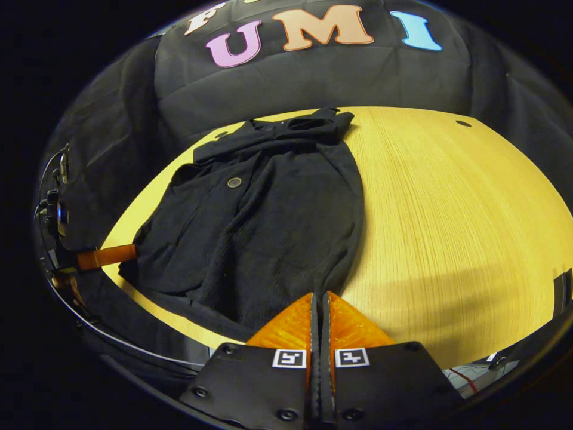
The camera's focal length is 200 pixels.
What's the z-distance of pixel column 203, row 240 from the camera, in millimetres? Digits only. 203
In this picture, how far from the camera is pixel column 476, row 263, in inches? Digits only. 4.3
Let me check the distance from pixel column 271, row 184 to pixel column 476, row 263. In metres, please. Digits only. 0.254
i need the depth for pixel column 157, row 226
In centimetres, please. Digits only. 25.8
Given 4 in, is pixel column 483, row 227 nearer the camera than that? No.
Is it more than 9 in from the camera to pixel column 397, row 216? No.
